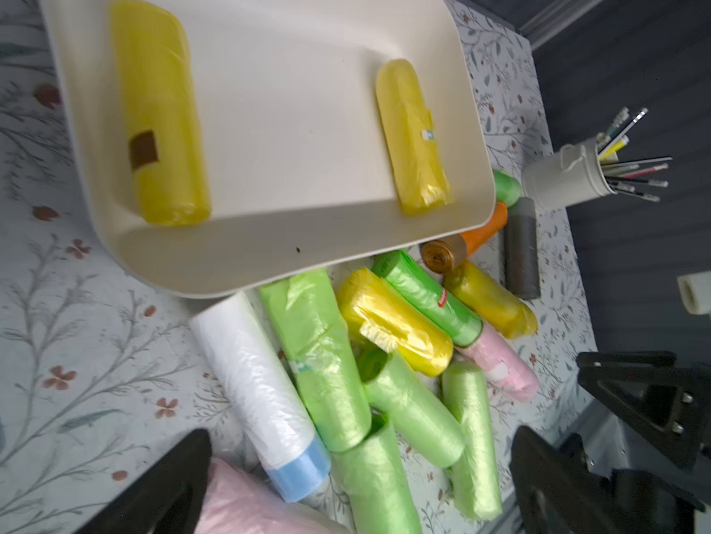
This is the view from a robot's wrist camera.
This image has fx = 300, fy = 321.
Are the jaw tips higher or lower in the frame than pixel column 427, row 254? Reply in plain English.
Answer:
In the frame, the jaw tips appear lower than pixel column 427, row 254.
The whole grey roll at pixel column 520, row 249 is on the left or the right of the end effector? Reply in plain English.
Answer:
It's right for the whole grey roll at pixel column 520, row 249.
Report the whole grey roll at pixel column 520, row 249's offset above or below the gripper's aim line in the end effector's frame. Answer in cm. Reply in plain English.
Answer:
In the tool frame, the vertical correction needed to align with the whole grey roll at pixel column 520, row 249 is 8.9cm down.
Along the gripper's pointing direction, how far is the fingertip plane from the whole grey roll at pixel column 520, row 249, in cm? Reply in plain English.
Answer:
35.5cm in the pointing direction.
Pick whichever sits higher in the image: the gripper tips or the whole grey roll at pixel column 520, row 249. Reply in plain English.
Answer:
The whole grey roll at pixel column 520, row 249 is higher in the image.
